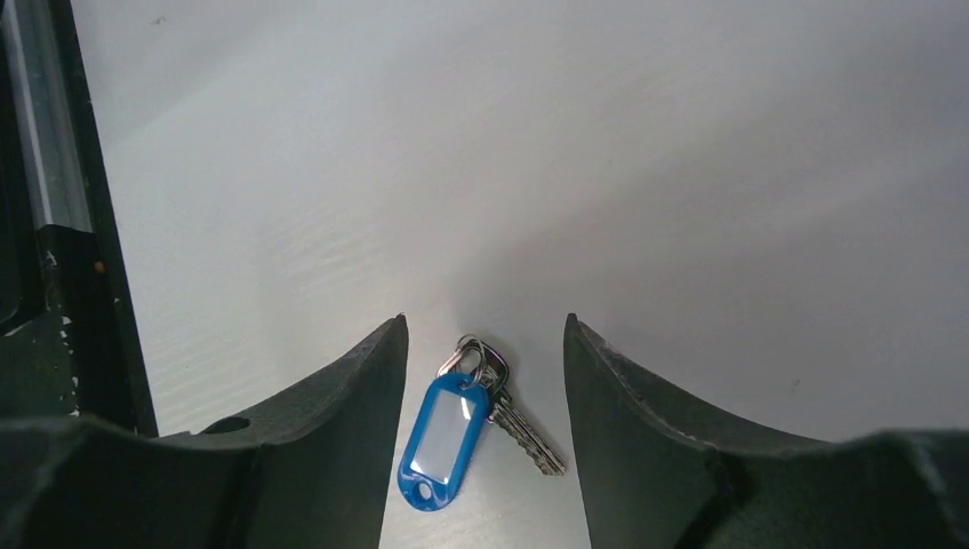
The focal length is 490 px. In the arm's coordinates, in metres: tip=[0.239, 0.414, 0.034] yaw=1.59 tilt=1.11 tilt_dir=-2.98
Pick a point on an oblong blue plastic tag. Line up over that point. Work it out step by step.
Oblong blue plastic tag: pixel (453, 416)
Spot straight below the gripper: (503, 336)
Gap right in the image ≈ -0.018 m
Gap up in the image ≈ -0.028 m
Image right, in the arm's axes = (cos(yaw), sin(yaw)) = (cos(1.59), sin(1.59)) = (-0.019, 1.000)
Image up, in the arm's axes = (-sin(yaw), cos(yaw)) = (-1.000, -0.019)
Move = gap right · image right + gap up · image up = -0.018 · (-0.019, 1.000) + (-0.028) · (-1.000, -0.019) = (0.028, -0.017) m
Target = tip + move = (0.239, 0.414) + (0.028, -0.017) = (0.267, 0.397) m
Distance to move = √(0.028² + (-0.017)²) = 0.033 m
Lined up already (within 0.02 m)? 0.033 ≥ 0.02, so no
